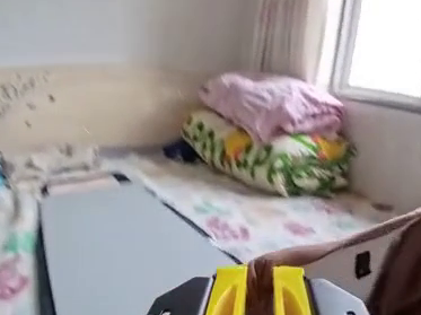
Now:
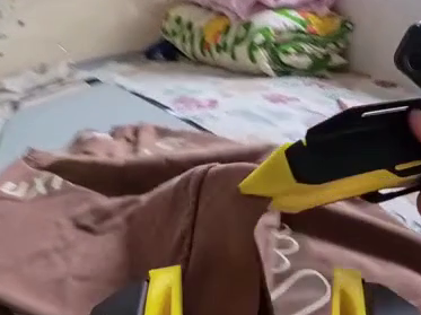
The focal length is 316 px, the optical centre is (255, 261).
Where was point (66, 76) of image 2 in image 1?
[91, 163]
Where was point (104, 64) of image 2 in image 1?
[127, 156]
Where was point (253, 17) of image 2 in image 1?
[273, 141]
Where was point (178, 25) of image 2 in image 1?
[200, 131]
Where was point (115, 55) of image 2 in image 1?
[136, 148]
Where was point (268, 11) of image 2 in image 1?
[286, 137]
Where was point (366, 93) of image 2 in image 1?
[364, 217]
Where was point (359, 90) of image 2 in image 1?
[359, 215]
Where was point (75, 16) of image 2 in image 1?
[103, 102]
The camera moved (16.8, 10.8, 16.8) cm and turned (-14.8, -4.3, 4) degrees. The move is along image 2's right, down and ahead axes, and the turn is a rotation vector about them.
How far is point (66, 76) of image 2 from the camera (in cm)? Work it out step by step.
In image 1: (91, 163)
Lens distortion: too large to triangulate
Estimated depth ≈ 154.2 cm
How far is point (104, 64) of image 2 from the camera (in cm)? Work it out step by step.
In image 1: (127, 156)
Lens distortion: too large to triangulate
Estimated depth ≈ 177.1 cm
